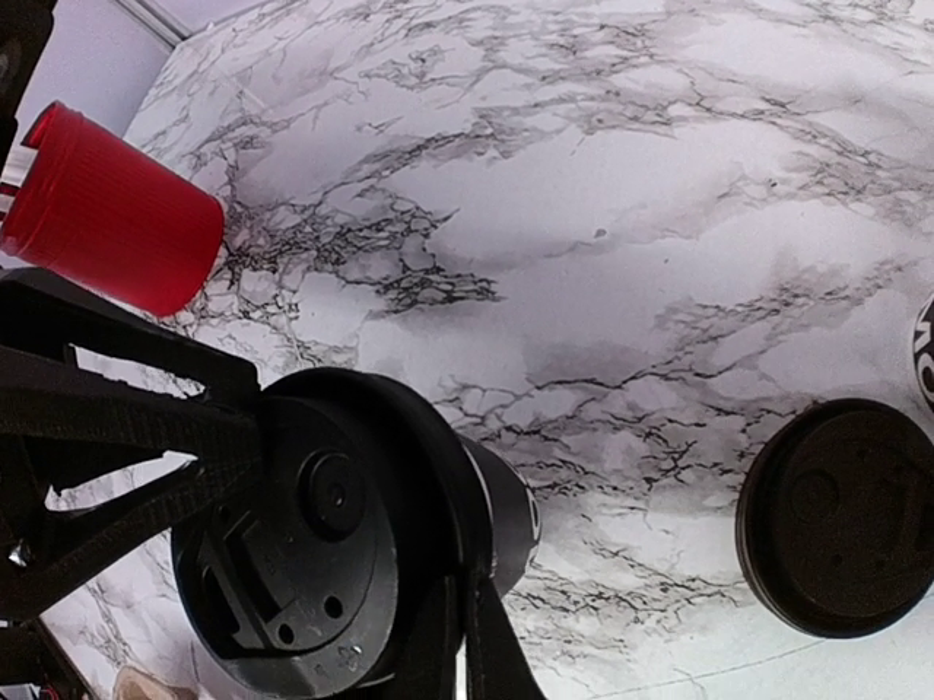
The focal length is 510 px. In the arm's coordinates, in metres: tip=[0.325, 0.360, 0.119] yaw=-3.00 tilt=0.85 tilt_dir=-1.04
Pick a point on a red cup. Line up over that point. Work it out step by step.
Red cup: pixel (105, 218)
Where the gripper would land: (567, 548)
Offset right in the image ≈ -0.242 m
Offset up in the image ≈ 0.177 m
Image right, in the arm's axes = (cos(yaw), sin(yaw)) = (cos(-3.00), sin(-3.00)) = (-0.990, -0.141)
Image up, in the arm's axes = (-sin(yaw), cos(yaw)) = (0.141, -0.990)
Move = offset right × image right + offset up × image up = -0.242 × (-0.990, -0.141) + 0.177 × (0.141, -0.990) = (0.265, -0.141) m
Goal = tip + move = (0.325, 0.360) + (0.265, -0.141) = (0.590, 0.219) m
Length of the move = √(0.265² + (-0.141)²) = 0.300 m
Lined up to begin with (within 0.02 m)? 0.300 ≥ 0.02, so no
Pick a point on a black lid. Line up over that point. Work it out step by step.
Black lid: pixel (835, 516)
Where the gripper would land: (567, 548)
Offset right in the image ≈ 0.102 m
Offset up in the image ≈ 0.004 m
Image right, in the arm's axes = (cos(yaw), sin(yaw)) = (cos(-3.00), sin(-3.00)) = (-0.990, -0.141)
Image up, in the arm's axes = (-sin(yaw), cos(yaw)) = (0.141, -0.990)
Move = offset right × image right + offset up × image up = 0.102 × (-0.990, -0.141) + 0.004 × (0.141, -0.990) = (-0.100, -0.018) m
Goal = tip + move = (0.325, 0.360) + (-0.100, -0.018) = (0.225, 0.342) m
Length of the move = √((-0.100)² + (-0.018)²) = 0.102 m
Lined up to begin with (within 0.02 m)? 0.102 ≥ 0.02, so no
